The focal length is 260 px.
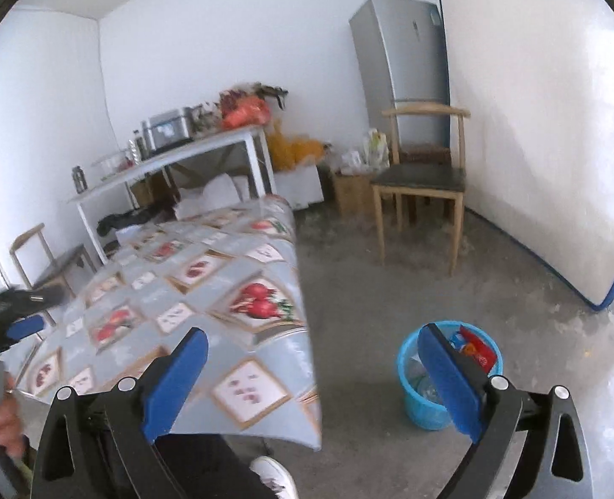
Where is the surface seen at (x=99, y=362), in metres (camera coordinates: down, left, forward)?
(0.177, 0.333, 0.287)

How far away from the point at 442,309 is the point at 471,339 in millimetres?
385

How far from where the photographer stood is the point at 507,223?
1.16m

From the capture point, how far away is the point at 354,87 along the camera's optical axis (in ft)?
6.66

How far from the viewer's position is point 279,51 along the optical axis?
1.83 meters

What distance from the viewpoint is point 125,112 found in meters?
1.92

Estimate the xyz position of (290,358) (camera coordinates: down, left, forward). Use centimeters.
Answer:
(12.8, 2.0, 28.9)

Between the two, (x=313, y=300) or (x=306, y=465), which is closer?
(x=306, y=465)

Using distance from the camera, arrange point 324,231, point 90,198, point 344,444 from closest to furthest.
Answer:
point 344,444 < point 90,198 < point 324,231

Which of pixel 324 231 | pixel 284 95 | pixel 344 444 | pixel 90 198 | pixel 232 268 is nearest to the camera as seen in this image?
pixel 232 268

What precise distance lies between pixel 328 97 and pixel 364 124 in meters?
0.42

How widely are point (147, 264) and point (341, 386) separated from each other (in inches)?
25.40

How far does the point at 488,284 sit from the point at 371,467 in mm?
866

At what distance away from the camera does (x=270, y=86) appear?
1.80 m

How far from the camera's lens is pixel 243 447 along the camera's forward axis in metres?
0.56

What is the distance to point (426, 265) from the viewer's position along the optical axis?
44.66 inches

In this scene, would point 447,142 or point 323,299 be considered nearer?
point 323,299

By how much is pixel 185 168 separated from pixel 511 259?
234.8 cm

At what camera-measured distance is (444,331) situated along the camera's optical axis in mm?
575

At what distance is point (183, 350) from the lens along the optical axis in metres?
0.09

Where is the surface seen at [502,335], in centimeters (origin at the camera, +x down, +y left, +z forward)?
(29.5, -68.4, 68.4)

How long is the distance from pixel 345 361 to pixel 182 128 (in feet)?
4.01

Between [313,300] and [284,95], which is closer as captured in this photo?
[313,300]
